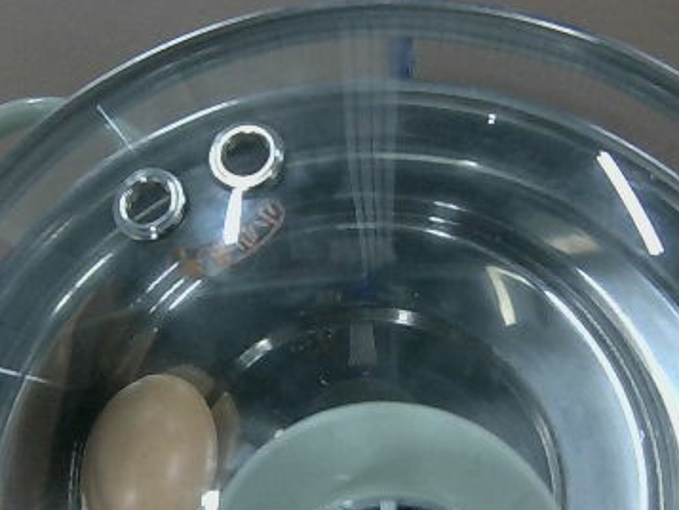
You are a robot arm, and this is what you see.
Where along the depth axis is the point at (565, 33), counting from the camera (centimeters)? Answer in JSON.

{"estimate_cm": 20.6}

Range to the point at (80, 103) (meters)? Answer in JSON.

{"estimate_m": 0.206}

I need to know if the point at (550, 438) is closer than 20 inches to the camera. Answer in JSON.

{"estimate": true}

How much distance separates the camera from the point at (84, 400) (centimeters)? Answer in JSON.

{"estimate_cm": 25.1}

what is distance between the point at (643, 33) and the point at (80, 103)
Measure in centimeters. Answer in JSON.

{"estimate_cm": 23.5}

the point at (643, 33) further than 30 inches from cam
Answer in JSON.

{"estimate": false}

